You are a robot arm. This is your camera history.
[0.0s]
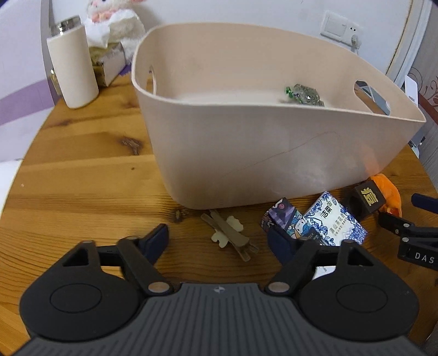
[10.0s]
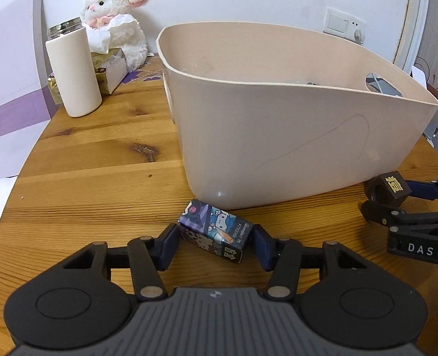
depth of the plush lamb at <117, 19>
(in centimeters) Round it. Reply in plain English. The depth is 30 cm.
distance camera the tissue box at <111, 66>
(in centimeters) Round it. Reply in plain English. Roughly 30 cm.
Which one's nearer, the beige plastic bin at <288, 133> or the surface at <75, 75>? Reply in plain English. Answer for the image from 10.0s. I'd say the beige plastic bin at <288, 133>.
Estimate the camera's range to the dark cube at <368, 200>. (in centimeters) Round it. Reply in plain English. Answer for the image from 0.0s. 16 cm from the camera.
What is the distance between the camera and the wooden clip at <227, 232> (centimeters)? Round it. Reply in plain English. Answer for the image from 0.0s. It's about 16 cm away.
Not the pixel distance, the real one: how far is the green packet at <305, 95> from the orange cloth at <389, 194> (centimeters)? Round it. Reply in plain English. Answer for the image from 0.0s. My estimate is 18 cm.
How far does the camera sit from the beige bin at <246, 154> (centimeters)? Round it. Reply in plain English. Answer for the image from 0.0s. The depth is 11 cm.
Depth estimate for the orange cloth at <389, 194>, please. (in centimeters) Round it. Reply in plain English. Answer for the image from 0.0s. The depth is 17 cm.
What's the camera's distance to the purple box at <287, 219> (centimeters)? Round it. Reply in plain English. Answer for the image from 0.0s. Its depth is about 15 cm.
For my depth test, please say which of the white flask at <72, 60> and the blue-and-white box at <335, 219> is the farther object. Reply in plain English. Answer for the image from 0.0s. The farther one is the white flask.
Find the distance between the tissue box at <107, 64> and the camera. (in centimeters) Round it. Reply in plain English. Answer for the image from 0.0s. Maybe 28 cm.
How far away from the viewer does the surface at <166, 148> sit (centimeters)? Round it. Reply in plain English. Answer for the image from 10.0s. The camera is 23 cm from the surface at <166, 148>.
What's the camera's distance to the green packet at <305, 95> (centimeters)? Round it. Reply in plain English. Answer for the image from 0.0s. I'd say 27 cm.
